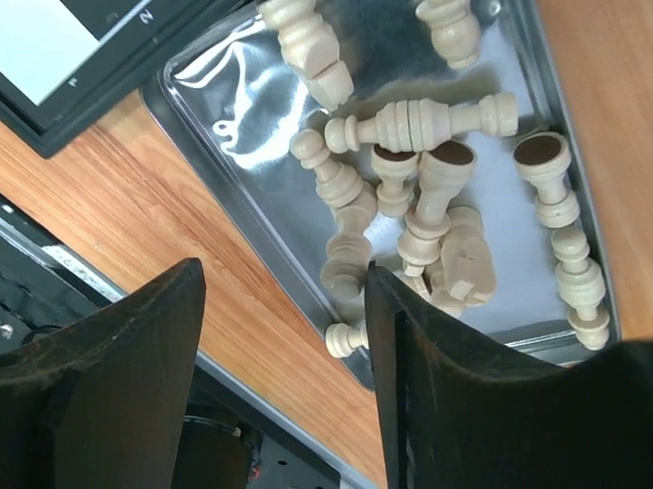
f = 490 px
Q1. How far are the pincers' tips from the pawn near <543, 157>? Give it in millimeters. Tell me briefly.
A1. Distance from the fingertips to the pawn near <543, 157>: 90mm.

